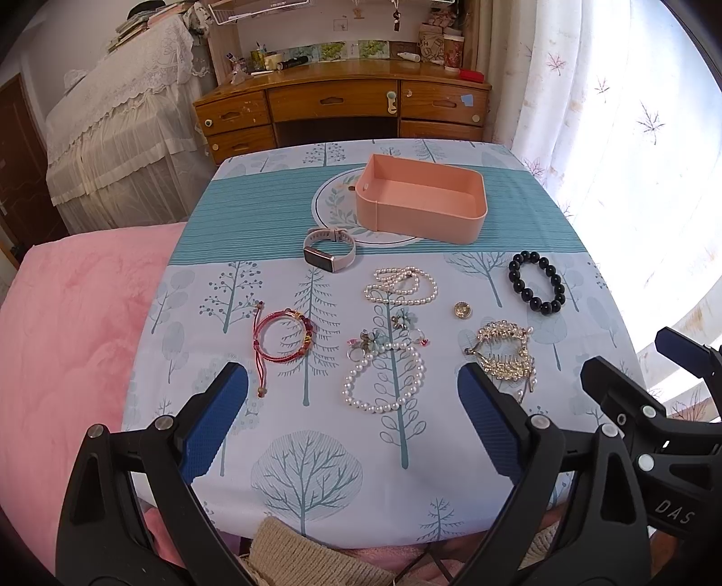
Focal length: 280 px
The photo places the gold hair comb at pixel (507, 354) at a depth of 0.254 meters.
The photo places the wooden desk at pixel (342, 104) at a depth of 0.882 meters.
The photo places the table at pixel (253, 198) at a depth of 0.445 meters.
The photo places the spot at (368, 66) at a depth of 0.903 meters.
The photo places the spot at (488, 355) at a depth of 0.256 meters.
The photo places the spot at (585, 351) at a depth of 0.240 meters.
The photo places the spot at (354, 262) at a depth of 0.342 meters.
